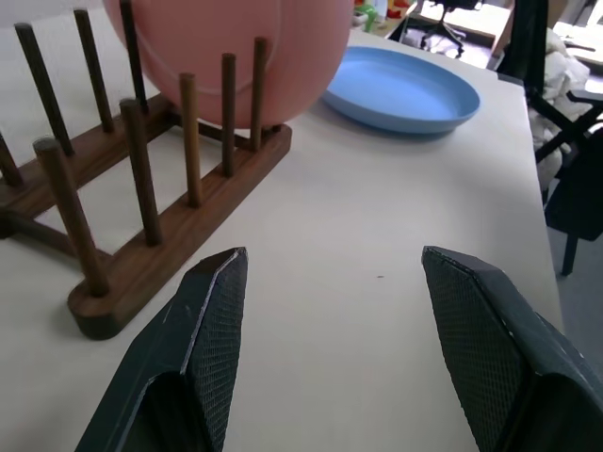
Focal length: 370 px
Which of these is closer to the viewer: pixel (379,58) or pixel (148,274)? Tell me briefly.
Pixel (148,274), I think.
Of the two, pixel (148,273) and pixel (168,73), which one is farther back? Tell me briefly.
Pixel (168,73) is more distant.
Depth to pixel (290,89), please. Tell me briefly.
It's roughly 25.9 cm from the lens.
